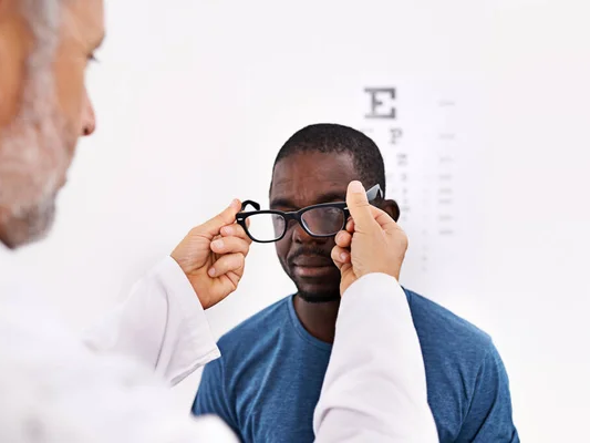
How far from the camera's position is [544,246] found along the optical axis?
1177 millimetres

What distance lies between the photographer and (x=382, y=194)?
1.15 metres

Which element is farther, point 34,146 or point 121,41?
point 121,41

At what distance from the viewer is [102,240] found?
1229 mm

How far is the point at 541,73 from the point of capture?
117cm

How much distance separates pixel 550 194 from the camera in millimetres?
1177

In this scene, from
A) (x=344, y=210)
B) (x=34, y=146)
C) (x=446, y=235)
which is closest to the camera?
(x=34, y=146)

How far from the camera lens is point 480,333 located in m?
1.11

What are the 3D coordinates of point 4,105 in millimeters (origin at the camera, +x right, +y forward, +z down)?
(-221, 499, -88)

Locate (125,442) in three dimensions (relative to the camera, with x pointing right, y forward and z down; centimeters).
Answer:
(-11, 44, 15)

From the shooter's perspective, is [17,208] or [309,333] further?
[309,333]

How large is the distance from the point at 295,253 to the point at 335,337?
401 millimetres

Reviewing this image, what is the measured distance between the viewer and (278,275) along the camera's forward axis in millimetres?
1224

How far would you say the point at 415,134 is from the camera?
119 cm

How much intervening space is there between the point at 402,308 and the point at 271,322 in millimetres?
515

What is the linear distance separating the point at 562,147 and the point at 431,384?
1.59 ft

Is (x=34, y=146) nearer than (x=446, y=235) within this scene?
Yes

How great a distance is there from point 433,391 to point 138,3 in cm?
85

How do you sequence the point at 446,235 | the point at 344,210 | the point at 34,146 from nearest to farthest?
the point at 34,146
the point at 344,210
the point at 446,235

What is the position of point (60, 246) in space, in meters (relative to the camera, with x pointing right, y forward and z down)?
(-0.44, 1.24, 0.05)

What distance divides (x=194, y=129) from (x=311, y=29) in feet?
0.91

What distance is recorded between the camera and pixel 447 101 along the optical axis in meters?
1.18

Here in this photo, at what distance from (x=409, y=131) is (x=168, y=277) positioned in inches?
20.5
